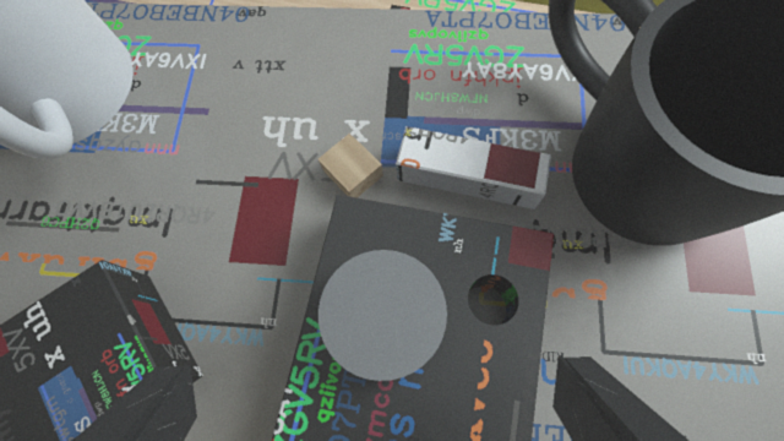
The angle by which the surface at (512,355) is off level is 0°.
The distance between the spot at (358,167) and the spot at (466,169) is 43 millimetres.
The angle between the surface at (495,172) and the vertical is 90°.
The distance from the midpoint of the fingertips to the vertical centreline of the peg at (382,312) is 20 millimetres.
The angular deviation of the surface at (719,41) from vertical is 2°.
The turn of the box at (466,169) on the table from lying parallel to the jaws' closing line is 15°.
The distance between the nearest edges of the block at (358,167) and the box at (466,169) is 6 millimetres.
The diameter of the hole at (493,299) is 17 millimetres.
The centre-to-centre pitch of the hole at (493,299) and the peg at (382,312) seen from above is 37 millimetres.
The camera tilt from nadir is 18°.
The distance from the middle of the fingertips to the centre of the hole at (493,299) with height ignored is 44 millimetres.
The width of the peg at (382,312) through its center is 39 millimetres.
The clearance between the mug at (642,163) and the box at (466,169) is 11 millimetres.
